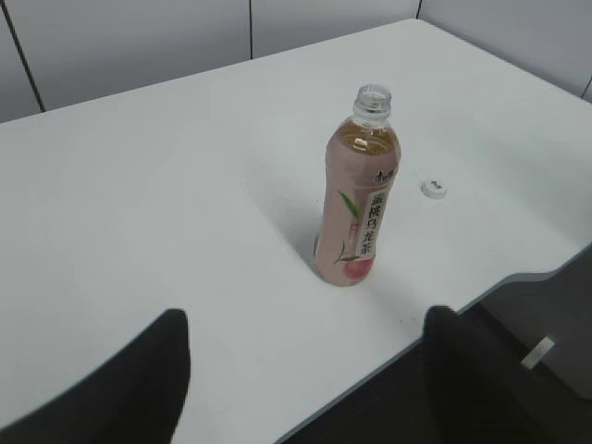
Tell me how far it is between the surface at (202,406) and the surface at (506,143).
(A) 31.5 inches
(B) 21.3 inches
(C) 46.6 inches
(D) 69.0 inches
B
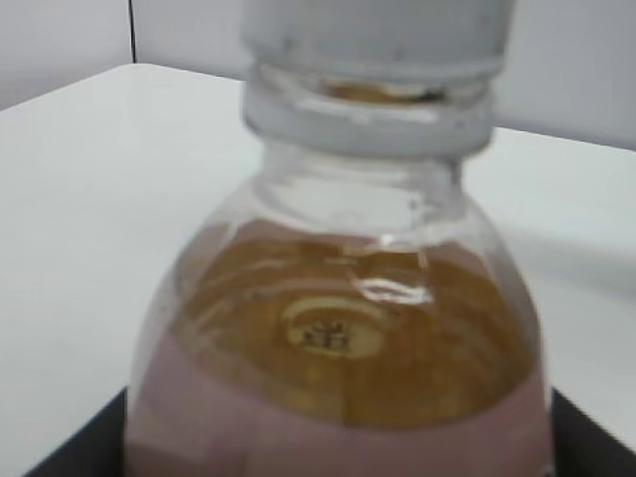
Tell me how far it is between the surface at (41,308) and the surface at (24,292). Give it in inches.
0.7 inches
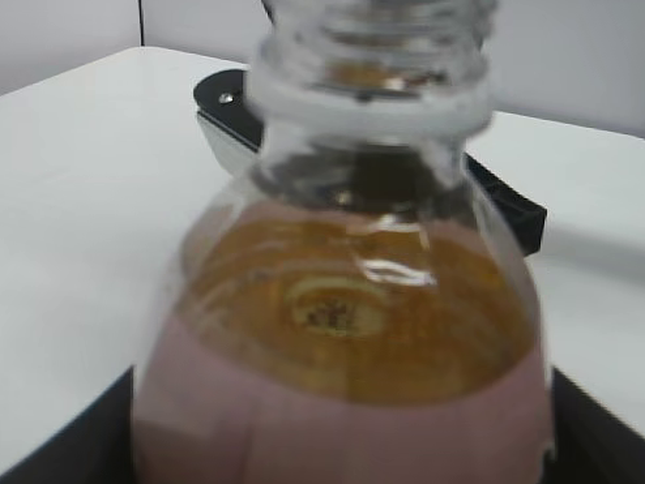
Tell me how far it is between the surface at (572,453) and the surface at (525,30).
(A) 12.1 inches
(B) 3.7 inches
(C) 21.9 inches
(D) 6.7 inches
C
